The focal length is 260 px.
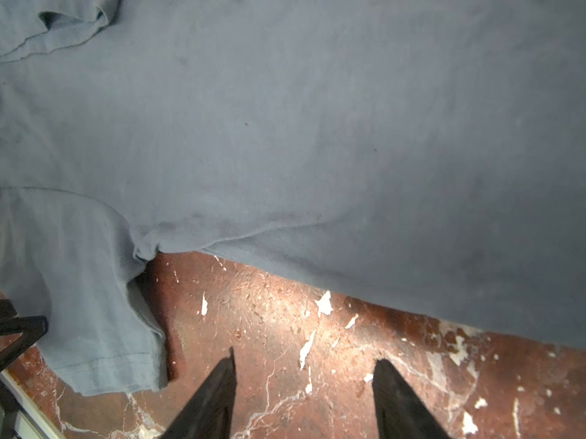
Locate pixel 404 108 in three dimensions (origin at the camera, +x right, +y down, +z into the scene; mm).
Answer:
(53, -49, 123)

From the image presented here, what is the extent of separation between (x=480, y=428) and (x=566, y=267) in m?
0.077

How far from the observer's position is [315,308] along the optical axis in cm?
14.5

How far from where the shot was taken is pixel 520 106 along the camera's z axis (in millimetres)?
106

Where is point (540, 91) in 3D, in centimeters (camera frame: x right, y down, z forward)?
(10.2, -4.9, 10.4)

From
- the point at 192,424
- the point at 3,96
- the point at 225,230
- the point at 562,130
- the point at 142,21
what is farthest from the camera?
the point at 3,96

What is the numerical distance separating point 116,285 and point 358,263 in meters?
0.184

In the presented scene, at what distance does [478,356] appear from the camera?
0.378ft

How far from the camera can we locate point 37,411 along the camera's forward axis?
256mm

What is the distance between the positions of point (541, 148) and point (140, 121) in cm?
23.0

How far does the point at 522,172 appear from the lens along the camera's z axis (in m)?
0.107

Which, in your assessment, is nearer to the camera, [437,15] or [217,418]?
[217,418]

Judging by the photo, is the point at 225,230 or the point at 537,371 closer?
the point at 537,371

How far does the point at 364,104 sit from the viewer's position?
13.0cm

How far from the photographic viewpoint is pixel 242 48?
0.509ft

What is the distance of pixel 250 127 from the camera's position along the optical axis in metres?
0.155

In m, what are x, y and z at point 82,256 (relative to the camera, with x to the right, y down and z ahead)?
(-0.173, 0.028, 0.220)

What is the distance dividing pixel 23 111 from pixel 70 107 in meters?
0.071

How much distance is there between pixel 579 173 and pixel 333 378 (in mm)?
141

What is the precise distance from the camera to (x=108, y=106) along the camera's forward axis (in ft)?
0.664

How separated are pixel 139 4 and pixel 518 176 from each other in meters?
0.249

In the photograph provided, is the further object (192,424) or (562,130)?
(562,130)

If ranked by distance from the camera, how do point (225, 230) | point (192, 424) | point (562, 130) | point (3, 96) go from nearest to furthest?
point (192, 424) → point (562, 130) → point (225, 230) → point (3, 96)
